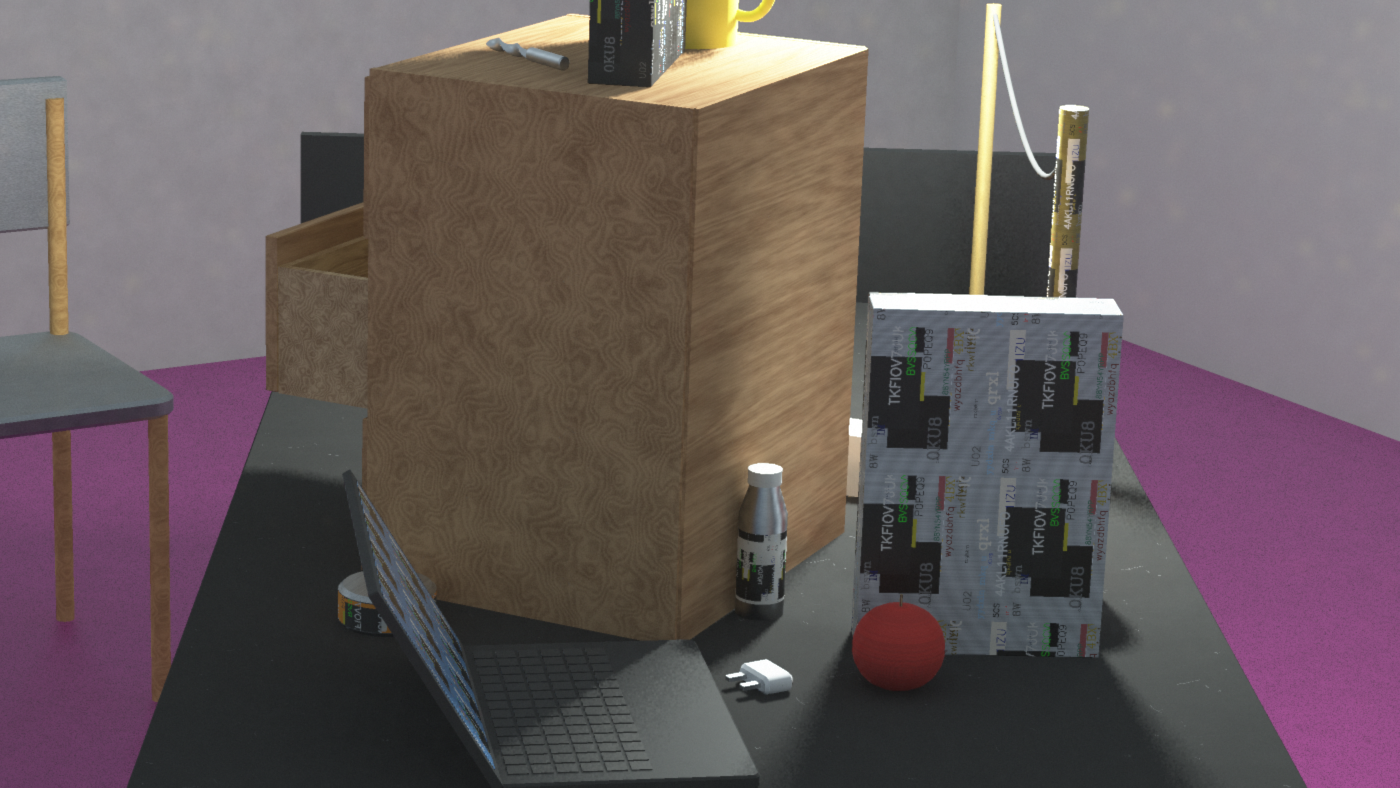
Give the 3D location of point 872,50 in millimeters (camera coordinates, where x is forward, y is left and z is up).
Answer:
(7014, -386, 768)

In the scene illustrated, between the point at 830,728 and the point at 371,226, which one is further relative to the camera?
the point at 371,226

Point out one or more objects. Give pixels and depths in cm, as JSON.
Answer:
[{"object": "box", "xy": [989, 467], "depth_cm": 265.2}, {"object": "laptop", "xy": [558, 693], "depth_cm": 254.3}]

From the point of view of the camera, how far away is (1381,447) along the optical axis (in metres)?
6.039

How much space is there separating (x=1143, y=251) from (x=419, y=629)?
4438 mm

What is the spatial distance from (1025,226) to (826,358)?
101.4 cm

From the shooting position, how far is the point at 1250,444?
6.028 meters

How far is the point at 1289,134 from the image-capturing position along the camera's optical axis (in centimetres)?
624.5

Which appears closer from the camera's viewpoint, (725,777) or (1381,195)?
(725,777)

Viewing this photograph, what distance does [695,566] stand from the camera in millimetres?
2699

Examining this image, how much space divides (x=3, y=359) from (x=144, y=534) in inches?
29.38

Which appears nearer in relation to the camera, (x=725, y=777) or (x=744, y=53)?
(x=725, y=777)

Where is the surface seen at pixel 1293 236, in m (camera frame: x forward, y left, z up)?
(6.270, -1.186, 0.315)

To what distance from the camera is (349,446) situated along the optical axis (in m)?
3.222

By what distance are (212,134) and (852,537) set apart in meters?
3.458

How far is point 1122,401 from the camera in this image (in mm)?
6289

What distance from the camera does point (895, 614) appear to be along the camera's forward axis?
258.7 cm

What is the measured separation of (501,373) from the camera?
270.3cm
